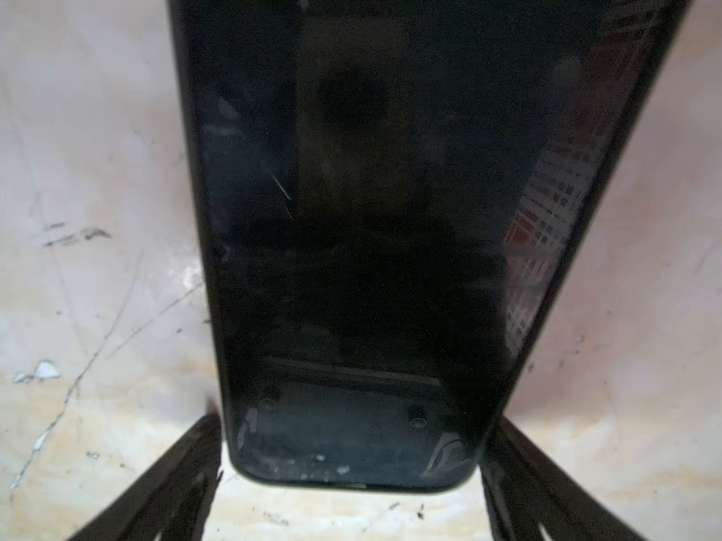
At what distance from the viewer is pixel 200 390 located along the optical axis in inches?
3.52

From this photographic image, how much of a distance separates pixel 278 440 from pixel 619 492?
0.129 m

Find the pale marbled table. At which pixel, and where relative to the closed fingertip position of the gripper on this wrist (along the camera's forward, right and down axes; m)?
(51, 281), offset (-0.023, -0.072, -0.046)

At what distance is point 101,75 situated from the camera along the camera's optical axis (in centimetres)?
5.4

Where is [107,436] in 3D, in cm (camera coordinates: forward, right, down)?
(9.6, -8.3, 5.1)

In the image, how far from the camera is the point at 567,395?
0.096m

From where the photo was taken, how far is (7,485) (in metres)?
0.105

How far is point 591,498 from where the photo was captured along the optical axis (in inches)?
2.54

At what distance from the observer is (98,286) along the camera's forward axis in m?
0.073

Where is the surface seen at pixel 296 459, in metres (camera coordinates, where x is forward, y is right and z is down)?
(0.088, -0.019, 0.051)

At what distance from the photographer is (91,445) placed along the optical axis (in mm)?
98

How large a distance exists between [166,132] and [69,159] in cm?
2.2

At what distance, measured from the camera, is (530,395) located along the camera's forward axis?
3.74 inches

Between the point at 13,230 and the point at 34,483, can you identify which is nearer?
the point at 13,230

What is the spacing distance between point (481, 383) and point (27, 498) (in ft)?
0.542

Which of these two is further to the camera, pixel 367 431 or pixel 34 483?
pixel 34 483

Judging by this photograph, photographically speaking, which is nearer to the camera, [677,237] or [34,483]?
[677,237]
